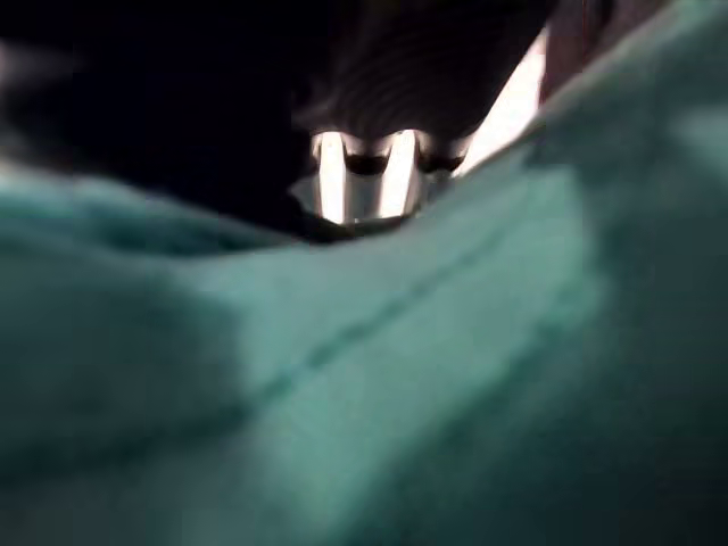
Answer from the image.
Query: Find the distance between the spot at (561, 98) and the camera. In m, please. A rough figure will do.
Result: Somewhere near 0.08 meters.
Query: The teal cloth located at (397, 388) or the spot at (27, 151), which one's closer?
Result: That would be the teal cloth located at (397, 388).
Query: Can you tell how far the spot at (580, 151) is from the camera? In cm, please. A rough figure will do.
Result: Looks like 6 centimeters.
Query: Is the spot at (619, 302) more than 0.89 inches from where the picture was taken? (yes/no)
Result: Yes
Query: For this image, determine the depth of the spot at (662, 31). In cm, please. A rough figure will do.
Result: Its depth is about 7 centimeters.
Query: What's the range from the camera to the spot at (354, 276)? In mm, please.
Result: Depth: 63 millimeters.
